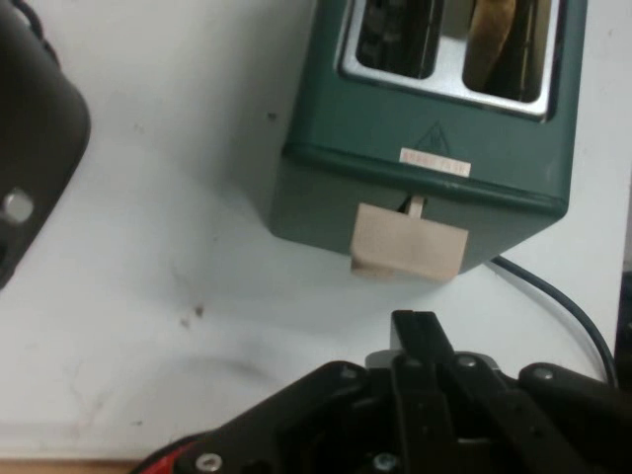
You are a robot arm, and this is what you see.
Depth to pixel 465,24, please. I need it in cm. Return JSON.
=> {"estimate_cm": 27}
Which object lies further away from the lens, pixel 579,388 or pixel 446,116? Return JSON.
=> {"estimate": "pixel 446,116"}
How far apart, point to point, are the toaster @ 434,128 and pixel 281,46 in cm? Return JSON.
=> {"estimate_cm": 22}
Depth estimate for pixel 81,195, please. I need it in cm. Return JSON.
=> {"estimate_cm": 39}
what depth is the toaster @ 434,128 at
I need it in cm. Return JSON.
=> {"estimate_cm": 25}
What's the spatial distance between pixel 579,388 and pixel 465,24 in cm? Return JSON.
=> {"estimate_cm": 19}
